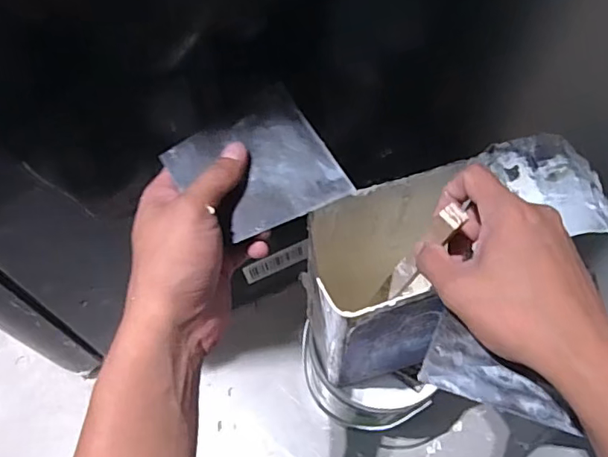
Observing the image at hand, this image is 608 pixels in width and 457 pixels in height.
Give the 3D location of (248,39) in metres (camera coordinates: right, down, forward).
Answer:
(-0.058, -0.199, 0.556)

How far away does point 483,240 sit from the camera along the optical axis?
33.0 centimetres

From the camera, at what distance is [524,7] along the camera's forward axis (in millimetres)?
592

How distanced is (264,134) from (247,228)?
7.0 cm

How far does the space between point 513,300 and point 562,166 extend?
18.0 cm

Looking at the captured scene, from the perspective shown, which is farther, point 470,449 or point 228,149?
point 470,449

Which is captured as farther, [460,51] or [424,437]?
[424,437]

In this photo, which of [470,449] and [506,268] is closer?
[506,268]

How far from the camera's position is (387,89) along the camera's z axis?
2.105ft

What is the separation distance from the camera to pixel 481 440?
30.81 inches

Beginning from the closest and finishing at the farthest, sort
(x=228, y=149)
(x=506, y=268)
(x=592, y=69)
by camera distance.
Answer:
(x=506, y=268), (x=228, y=149), (x=592, y=69)

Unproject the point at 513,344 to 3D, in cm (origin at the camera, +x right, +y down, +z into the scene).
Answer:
(11.9, 6.6, 30.1)

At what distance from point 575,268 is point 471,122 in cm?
37.5

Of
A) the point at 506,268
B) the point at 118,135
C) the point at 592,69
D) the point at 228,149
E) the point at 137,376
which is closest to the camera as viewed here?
the point at 137,376

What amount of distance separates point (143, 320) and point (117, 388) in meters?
0.037

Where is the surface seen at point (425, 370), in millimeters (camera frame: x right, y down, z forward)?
(74, 86, 322)

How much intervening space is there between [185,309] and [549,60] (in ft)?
1.706

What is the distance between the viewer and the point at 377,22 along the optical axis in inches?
24.14

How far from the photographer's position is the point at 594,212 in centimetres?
40.2

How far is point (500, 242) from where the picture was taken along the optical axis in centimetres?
31.9

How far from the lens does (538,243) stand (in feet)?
1.029

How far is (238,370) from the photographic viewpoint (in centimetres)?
82.5

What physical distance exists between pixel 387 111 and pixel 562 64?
20.0 cm
